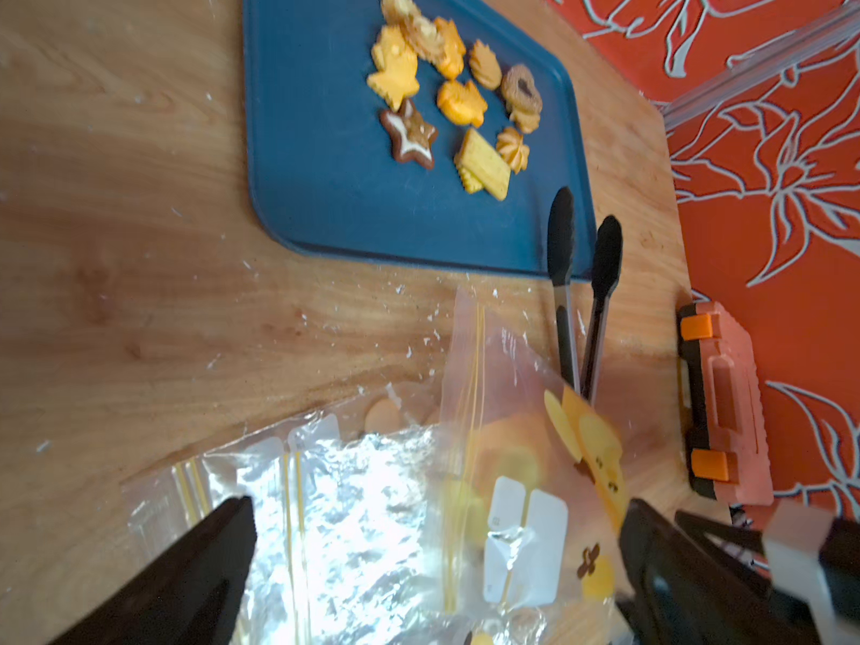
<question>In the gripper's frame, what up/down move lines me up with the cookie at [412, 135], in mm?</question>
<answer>up by 76 millimetres</answer>
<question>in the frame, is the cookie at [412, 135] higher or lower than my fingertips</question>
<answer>higher</answer>
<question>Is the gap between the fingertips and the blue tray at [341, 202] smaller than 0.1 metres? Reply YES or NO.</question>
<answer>NO</answer>
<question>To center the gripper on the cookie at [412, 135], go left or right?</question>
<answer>left</answer>
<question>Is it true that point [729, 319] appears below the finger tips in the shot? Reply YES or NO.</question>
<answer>NO</answer>
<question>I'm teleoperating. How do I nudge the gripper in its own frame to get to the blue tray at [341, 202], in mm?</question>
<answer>left by 65 millimetres, then up by 40 millimetres, then forward by 183 millimetres</answer>
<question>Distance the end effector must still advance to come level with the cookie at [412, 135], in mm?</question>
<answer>approx. 233 millimetres</answer>
